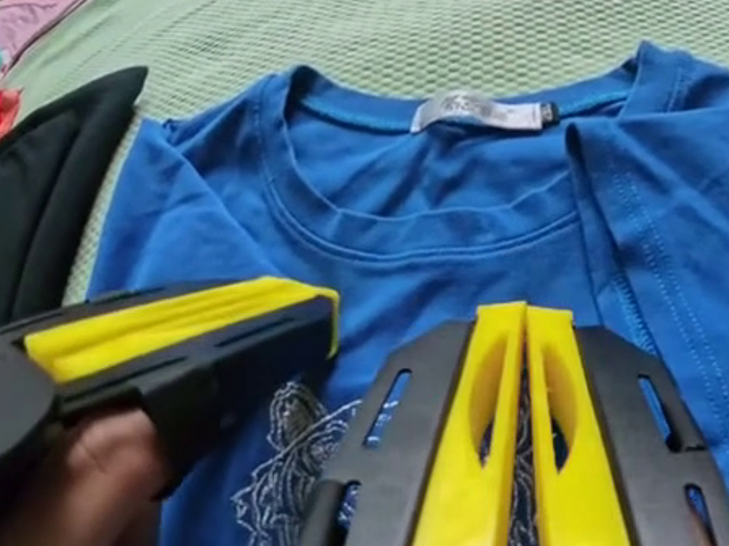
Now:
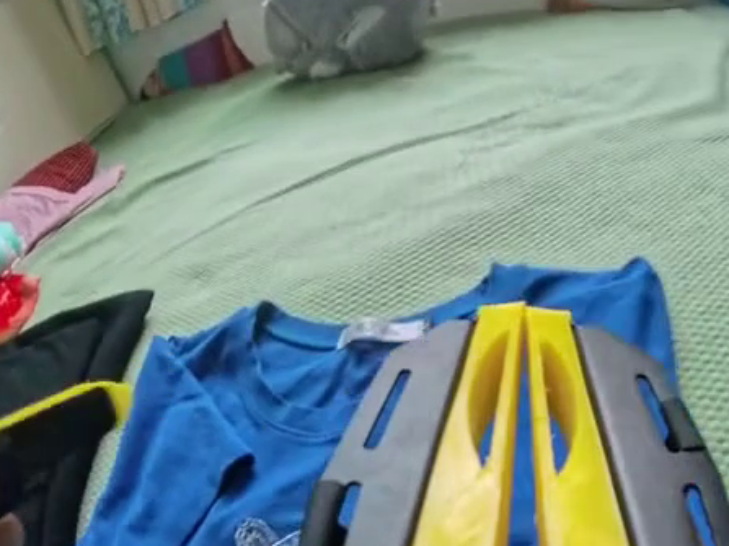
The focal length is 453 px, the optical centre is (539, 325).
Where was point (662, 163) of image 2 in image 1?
out of view
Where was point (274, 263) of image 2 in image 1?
[312, 24]
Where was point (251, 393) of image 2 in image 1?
[282, 193]
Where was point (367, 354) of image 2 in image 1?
[458, 142]
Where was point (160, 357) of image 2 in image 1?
[150, 147]
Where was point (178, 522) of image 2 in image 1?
hidden
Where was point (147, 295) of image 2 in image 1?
[139, 74]
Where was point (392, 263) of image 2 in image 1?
[487, 27]
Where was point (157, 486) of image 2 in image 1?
hidden
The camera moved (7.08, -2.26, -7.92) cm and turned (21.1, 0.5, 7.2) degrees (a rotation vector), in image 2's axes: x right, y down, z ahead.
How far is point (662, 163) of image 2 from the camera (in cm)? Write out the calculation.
In image 1: out of view, so can't triangulate
Estimated depth ~ 42.0 cm
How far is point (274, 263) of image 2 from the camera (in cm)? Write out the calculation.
In image 1: (312, 24)
Lens distortion: too large to triangulate
Estimated depth ~ 37.3 cm
